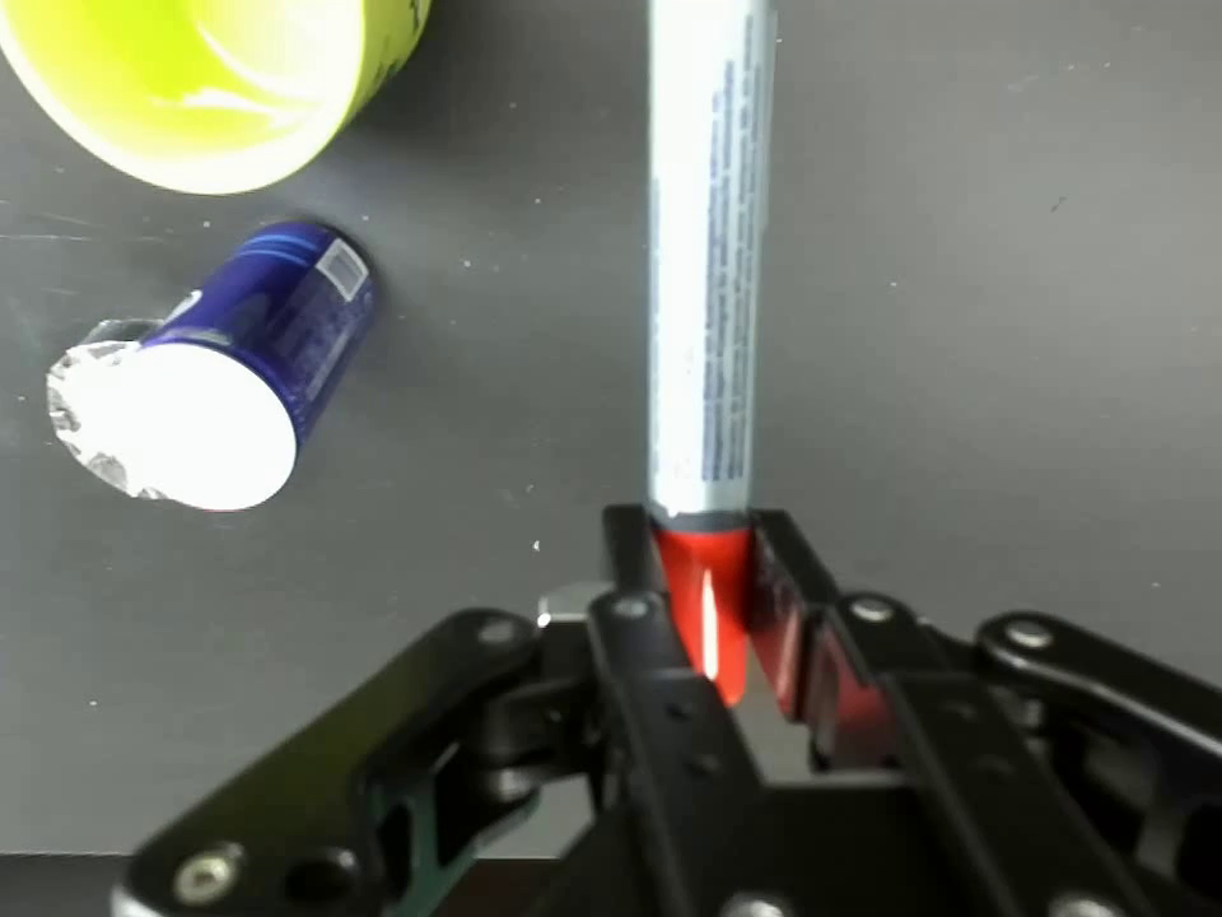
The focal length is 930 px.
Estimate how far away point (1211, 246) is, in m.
0.307
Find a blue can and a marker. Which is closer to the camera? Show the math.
Blue can: pixel (238, 367), depth ≈ 24.5 cm
Marker: pixel (713, 42), depth ≈ 13.2 cm
Compare the depths: 13.2 < 24.5
Closer to the camera: marker
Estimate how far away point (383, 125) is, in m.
0.309
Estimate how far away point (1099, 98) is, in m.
0.286
